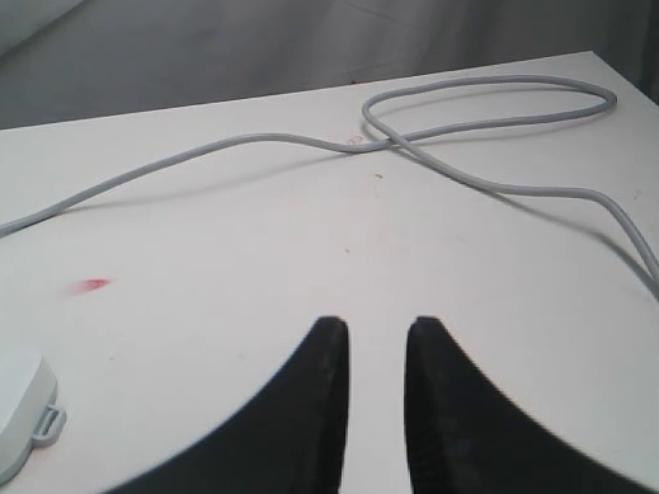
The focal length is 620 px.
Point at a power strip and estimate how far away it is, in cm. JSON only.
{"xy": [12, 415], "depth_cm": 29.9}
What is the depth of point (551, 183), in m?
0.473
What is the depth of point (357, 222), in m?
0.454
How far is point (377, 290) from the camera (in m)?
0.391
